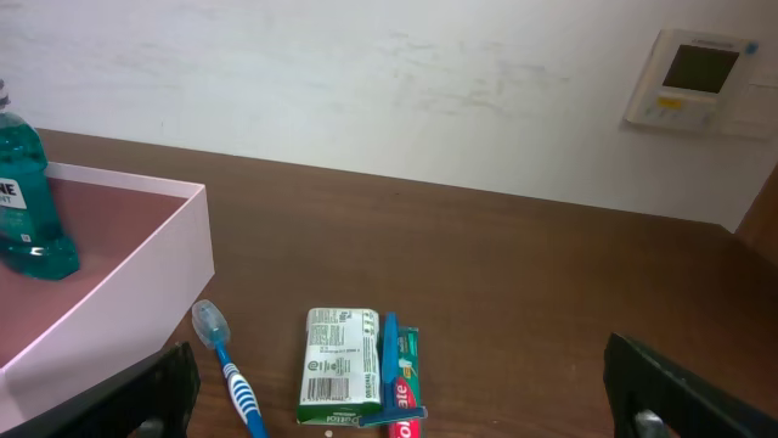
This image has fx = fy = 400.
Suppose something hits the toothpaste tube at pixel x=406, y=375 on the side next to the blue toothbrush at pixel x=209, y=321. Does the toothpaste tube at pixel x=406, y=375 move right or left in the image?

right

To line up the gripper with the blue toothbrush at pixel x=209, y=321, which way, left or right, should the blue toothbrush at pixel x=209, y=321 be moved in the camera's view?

right

